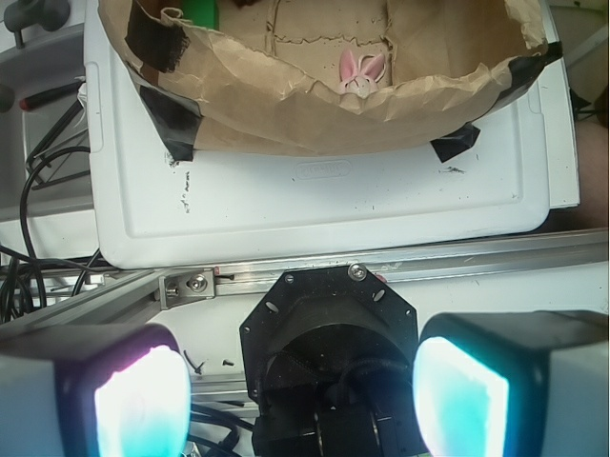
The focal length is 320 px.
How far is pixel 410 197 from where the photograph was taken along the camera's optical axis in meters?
0.27

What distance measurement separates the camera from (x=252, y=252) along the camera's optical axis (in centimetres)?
27.2

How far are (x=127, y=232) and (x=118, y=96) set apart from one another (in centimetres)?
12.7

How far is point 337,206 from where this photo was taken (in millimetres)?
274

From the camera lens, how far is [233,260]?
27.3 centimetres

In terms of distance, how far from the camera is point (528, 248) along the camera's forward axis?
0.27m

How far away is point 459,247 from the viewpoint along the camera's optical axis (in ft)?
0.89

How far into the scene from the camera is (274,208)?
275 millimetres

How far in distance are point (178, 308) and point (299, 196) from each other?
146 mm

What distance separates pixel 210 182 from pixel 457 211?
0.715 ft

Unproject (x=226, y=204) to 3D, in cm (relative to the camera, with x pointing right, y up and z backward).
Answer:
(-5.6, 2.5, -27.5)

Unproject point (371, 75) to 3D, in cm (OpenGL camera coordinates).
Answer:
(7.2, 13.9, -27.3)

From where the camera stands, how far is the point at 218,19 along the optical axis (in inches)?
11.00

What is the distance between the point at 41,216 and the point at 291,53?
0.28 m

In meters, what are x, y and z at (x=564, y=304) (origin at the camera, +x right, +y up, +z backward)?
(0.254, -0.066, -0.268)

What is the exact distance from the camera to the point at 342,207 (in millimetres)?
274

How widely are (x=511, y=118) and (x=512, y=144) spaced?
24mm

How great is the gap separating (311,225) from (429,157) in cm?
12.1
